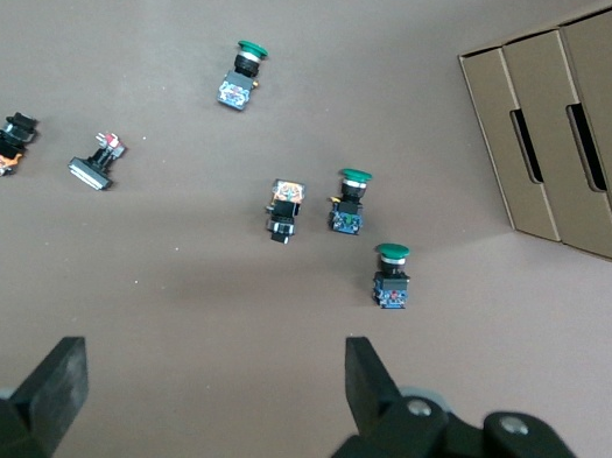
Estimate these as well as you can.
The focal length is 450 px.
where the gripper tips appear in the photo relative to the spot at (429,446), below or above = above
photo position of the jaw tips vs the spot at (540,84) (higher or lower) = lower
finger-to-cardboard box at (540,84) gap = 443 millimeters
